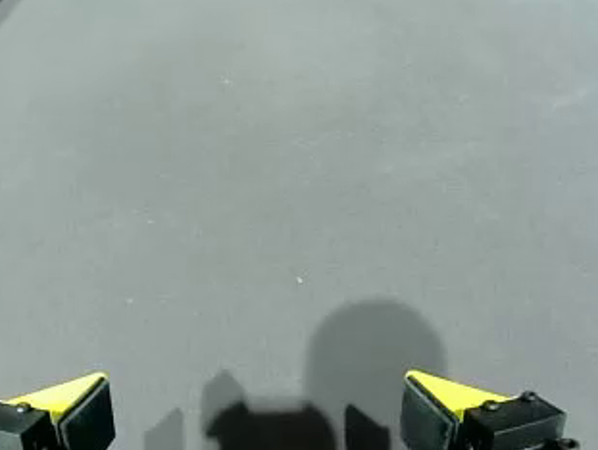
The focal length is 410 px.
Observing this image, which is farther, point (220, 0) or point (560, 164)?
point (220, 0)

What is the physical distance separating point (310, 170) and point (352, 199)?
32mm

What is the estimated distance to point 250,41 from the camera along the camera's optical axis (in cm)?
30.6

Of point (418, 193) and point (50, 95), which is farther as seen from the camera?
point (50, 95)

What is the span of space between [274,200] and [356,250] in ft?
0.189

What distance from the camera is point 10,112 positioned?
0.961 feet

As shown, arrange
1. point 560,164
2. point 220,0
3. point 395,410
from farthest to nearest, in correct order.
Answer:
point 220,0
point 560,164
point 395,410

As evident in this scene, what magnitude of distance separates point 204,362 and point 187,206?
0.314 feet

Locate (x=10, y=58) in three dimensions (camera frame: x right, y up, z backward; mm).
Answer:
(-301, 182, -328)

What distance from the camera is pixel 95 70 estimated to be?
304 millimetres

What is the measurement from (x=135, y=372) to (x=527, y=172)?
279mm

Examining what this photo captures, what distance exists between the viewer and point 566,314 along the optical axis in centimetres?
20.8

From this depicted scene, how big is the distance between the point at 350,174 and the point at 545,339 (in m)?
0.158

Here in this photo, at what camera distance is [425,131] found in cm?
26.3

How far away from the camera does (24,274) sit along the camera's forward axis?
0.228m

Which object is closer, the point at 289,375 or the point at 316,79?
the point at 289,375

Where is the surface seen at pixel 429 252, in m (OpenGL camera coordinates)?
(0.076, -0.016, -0.228)

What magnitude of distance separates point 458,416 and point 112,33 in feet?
1.287

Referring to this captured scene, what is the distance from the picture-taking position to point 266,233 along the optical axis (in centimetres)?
23.5

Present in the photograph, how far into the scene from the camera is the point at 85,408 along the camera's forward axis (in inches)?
3.27

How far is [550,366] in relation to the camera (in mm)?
196

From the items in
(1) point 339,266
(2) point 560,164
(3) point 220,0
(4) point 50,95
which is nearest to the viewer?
(1) point 339,266

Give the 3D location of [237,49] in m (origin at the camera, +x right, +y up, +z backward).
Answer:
(-0.047, 0.141, -0.302)
